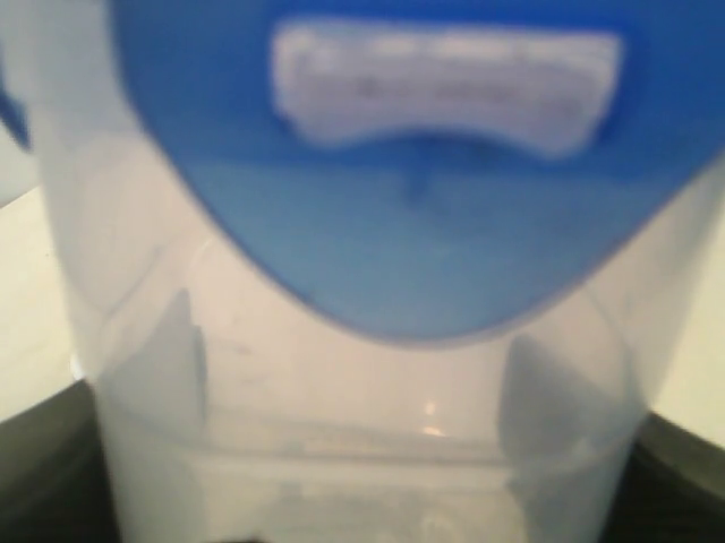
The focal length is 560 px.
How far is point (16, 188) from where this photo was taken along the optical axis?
0.520 metres

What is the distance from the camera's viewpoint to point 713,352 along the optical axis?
28.3 centimetres

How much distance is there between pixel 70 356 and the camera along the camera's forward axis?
0.320m

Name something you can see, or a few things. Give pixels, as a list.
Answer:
- container (364, 417)

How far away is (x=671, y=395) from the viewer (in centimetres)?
26.2
